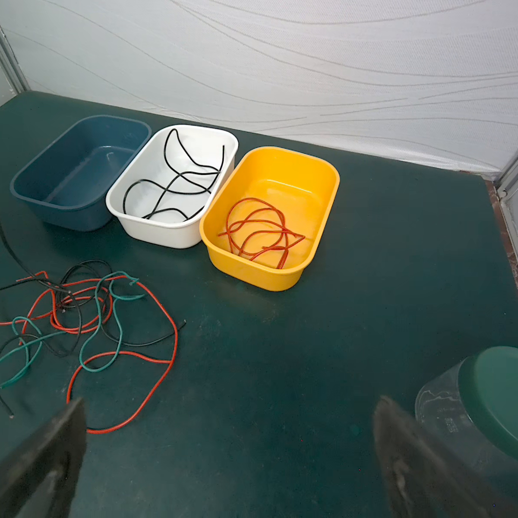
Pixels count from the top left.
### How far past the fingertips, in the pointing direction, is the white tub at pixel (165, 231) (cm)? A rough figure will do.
32 centimeters

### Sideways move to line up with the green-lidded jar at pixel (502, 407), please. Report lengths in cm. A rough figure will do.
right: 21 centimeters

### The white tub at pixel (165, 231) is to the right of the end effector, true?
nope

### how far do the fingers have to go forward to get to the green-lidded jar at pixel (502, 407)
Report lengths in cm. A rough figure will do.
8 centimeters

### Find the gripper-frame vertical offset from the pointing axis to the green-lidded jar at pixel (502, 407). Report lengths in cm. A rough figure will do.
down: 11 centimeters

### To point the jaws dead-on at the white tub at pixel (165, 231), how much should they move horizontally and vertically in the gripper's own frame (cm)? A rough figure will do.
left: 9 centimeters / down: 8 centimeters

